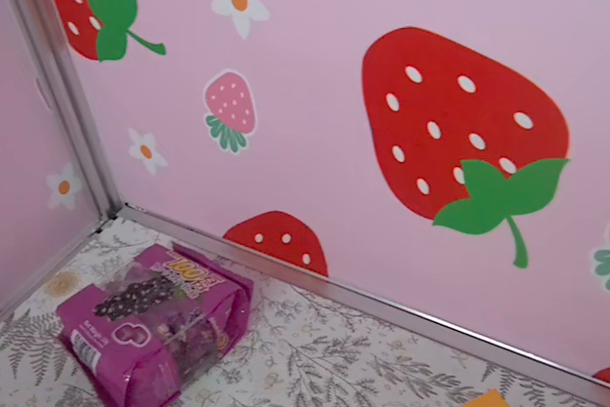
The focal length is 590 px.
Width of the purple snack packet please. Measure in mm.
160
